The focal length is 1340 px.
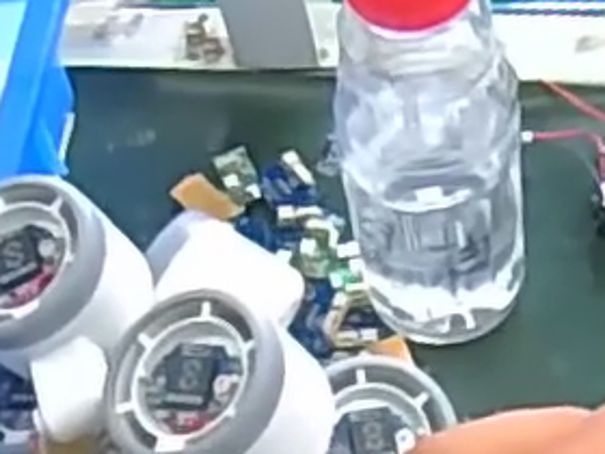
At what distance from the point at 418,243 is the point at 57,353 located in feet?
0.42

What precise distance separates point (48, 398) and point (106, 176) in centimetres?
18.0

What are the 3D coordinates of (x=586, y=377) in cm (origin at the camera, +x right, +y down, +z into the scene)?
(11.3, 5.9, 52.9)

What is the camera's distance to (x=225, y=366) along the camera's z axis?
0.42 metres

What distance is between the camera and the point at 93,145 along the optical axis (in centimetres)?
61.7

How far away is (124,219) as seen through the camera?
0.59 meters

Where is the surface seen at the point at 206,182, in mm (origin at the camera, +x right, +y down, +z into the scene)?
(-41, -20, 591)

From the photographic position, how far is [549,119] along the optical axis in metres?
0.59

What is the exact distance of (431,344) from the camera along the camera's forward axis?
533 millimetres

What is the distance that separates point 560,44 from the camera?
0.60 m

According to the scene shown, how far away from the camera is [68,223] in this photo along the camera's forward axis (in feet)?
1.47

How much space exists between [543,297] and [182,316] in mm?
174

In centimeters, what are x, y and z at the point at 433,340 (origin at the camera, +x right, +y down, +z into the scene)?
(5.2, 4.5, 53.1)

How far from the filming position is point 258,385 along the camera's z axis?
40.9cm

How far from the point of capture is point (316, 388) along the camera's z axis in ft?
1.47
